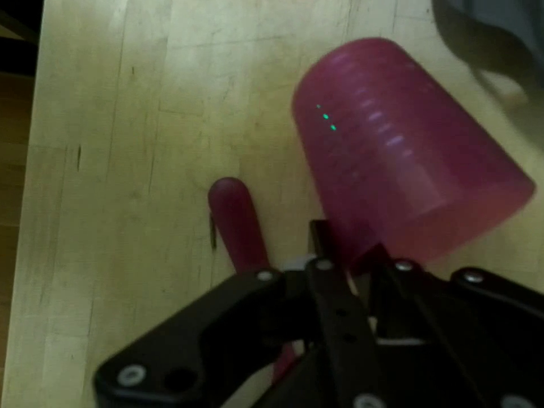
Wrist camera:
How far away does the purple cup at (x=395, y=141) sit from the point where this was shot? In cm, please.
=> around 14.4cm
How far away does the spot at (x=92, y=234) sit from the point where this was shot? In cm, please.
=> around 22.1cm
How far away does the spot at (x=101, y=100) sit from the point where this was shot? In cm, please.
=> around 21.9cm
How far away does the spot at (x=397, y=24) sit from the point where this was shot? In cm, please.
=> around 21.8cm
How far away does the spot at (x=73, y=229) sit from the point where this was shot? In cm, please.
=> around 22.1cm
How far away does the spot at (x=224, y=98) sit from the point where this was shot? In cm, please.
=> around 21.9cm
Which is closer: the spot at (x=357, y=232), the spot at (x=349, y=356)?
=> the spot at (x=349, y=356)
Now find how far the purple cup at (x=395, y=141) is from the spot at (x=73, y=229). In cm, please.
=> around 17.1cm
